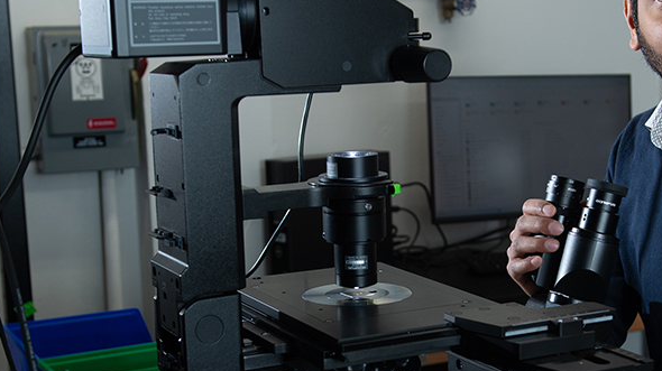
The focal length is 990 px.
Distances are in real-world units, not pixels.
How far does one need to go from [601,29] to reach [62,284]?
182 cm

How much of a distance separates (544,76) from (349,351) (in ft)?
6.81

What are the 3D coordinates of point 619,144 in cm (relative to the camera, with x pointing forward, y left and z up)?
(149, -44, 6)

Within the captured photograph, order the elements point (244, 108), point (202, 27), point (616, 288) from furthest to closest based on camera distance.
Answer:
point (244, 108) → point (616, 288) → point (202, 27)

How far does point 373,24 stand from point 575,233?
31 cm

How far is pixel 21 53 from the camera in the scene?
2693 mm

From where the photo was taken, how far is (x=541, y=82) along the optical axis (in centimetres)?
277

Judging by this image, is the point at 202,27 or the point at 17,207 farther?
the point at 17,207

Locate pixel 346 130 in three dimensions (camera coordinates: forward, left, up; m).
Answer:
(2.86, -0.05, 0.16)

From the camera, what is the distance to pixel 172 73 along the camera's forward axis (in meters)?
0.89

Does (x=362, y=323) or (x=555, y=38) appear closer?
(x=362, y=323)

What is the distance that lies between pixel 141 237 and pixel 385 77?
2.03 m

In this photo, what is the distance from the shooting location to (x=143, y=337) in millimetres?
2125

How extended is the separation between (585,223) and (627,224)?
0.41 meters

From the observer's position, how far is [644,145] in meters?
1.41

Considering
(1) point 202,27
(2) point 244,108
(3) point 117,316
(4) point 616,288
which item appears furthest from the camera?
(2) point 244,108

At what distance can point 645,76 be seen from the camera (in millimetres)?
3205

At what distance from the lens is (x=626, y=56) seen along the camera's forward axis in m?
3.18

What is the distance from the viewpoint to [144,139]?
109 inches

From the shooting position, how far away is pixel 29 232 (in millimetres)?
2770

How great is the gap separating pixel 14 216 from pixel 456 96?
1.16 meters

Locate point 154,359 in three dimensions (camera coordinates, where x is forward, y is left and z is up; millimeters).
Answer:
(1603, 285, -282)

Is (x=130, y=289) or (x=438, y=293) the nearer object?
(x=438, y=293)
